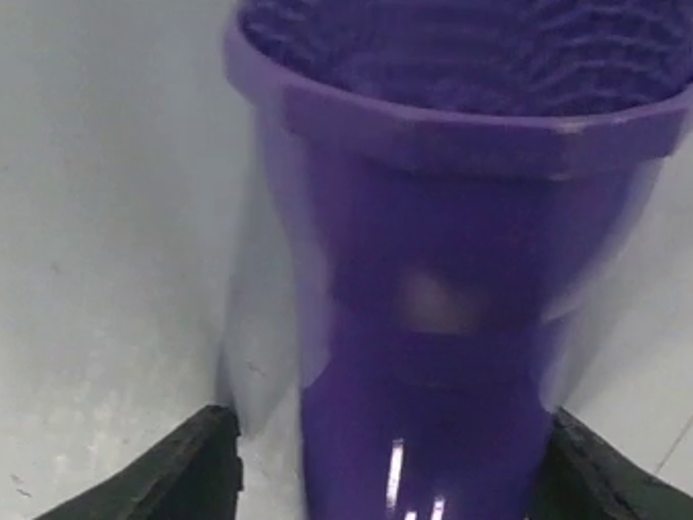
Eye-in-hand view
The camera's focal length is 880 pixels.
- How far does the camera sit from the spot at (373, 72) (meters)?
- around 0.107 m
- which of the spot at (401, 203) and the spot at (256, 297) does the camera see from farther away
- the spot at (256, 297)
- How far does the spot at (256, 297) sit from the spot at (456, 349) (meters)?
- around 0.035 m
